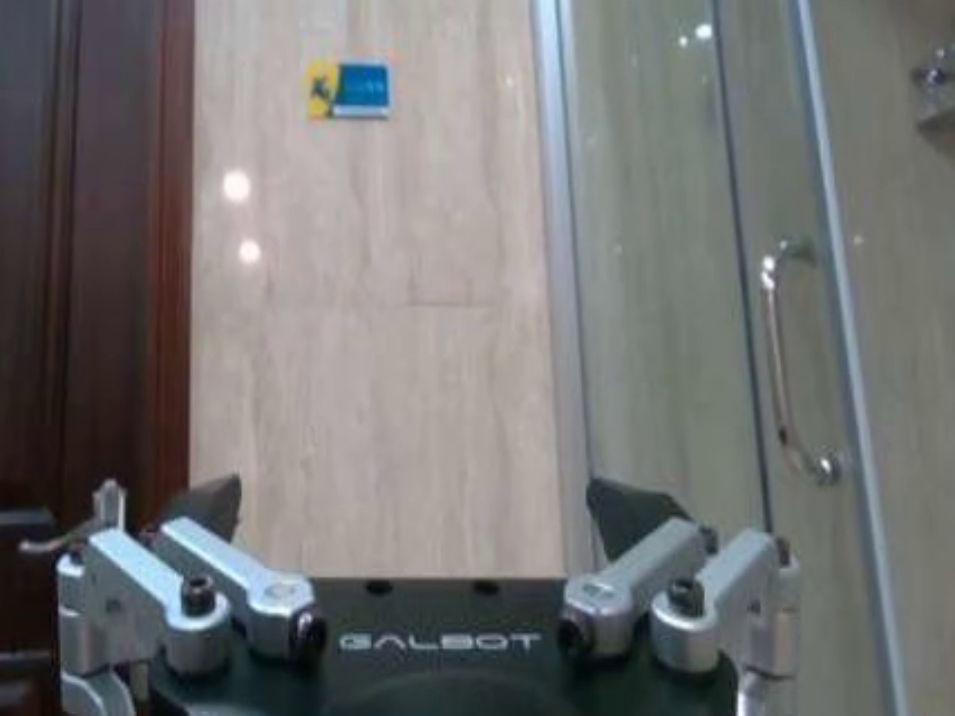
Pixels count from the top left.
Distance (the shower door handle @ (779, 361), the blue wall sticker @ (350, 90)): 62.5 centimetres
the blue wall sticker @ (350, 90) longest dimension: 11.5 centimetres
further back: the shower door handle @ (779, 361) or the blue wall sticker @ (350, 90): the blue wall sticker
